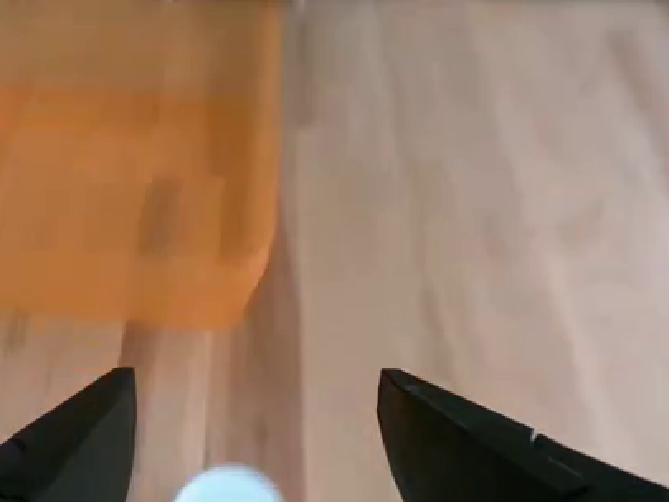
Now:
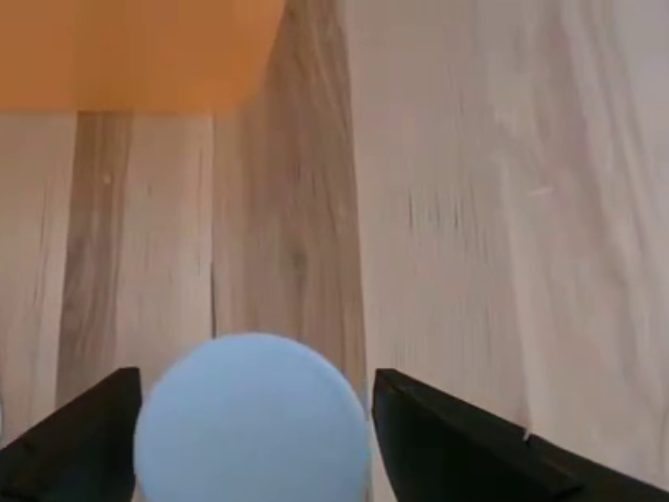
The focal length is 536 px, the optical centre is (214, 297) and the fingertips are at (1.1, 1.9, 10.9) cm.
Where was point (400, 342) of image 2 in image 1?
[329, 495]
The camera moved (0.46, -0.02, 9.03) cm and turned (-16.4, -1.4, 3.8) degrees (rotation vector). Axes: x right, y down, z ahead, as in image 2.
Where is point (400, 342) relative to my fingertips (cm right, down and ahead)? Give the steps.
Same point in image 1: (329, 495)
Lens distortion: small
With the camera's turn undone = (329, 495) rotated by (16.4, 1.4, -3.8) degrees = (343, 326)
Disparity in x = 343 - 400 = -57 px
Pixels from centre = 343 - 214 = 129 px
Depth = (focal length * move right - pixels from centre * move ahead) / disparity = (536 * 0.46 - 129 * 9.03) / (-57) = (246.56 - 1164.87) / (-57) = -918.31 / (-57) = 16.1 cm
Right of the camera = (x - centre x) * depth / focal length = (400 - 214) * 16.1 / 536 = 5.6 cm
Down from the camera = (y - centre y) * depth / focal length = (342 - 297) * 16.1 / 536 = 1.4 cm
From the fingertips = (right, down, depth) - fingertips = (5.6, 1.4, 16.1) - (1.1, 1.9, 10.9) = (4.5, -0.5, 5.2) cm
Would the fingertips close on that exact spot? no
